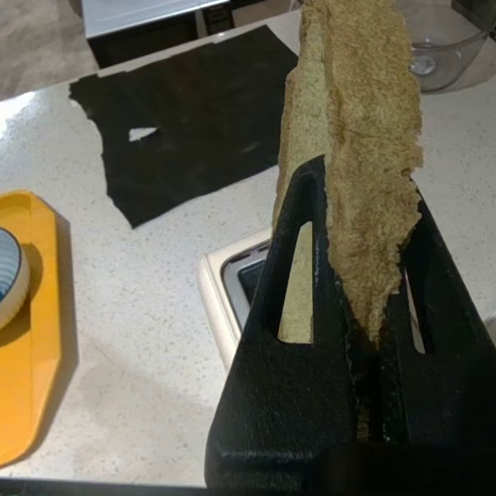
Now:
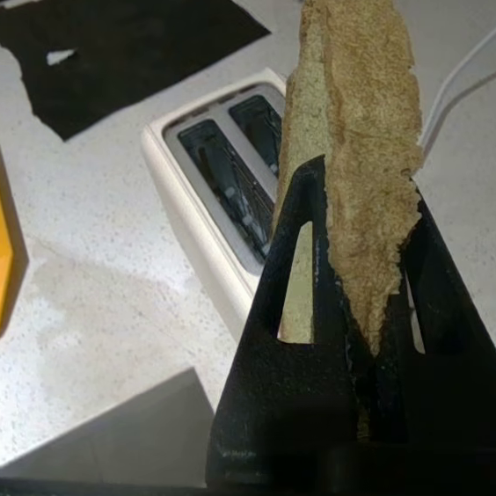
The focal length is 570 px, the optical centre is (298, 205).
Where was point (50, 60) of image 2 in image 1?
[132, 136]
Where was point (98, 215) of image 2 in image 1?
[155, 317]
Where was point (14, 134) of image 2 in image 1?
[86, 215]
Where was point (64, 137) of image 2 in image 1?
[134, 224]
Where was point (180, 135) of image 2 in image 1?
[243, 271]
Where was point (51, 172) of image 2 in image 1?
[115, 262]
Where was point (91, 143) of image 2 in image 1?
[159, 233]
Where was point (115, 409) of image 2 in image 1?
out of view
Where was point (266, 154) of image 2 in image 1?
hidden
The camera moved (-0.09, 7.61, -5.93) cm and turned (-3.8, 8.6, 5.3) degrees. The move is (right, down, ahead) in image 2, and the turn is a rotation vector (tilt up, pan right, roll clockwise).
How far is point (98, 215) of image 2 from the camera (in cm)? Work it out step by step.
Same point in image 1: (155, 317)
Lens distortion: small
With the camera's turn undone = (155, 317) rotated by (3.8, -8.6, -5.3) degrees = (72, 300)
Parallax in y = 300 - 215 = 85 px
Pixels from centre = 300 - 205 = 95 px
Depth = (focal length * move down - pixels from centre * move ahead) / parallax = (570 * 7.61 - 95 * (-5.93)) / 85 = (4337.7 - (-563.35)) / 85 = 4901.05 / 85 = 57.7 cm
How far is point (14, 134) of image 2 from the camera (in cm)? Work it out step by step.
Same point in image 1: (86, 215)
Lens distortion: small
With the camera's turn undone = (86, 215) rotated by (3.8, -8.6, -5.3) degrees = (-18, 202)
Parallax in y = 202 - 134 = 68 px
Pixels from centre = 202 - 205 = -3 px
Depth = (focal length * move down - pixels from centre * move ahead) / parallax = (570 * 7.61 - (-3) * (-5.93)) / 68 = (4337.7 - 17.79) / 68 = 4319.91 / 68 = 63.5 cm
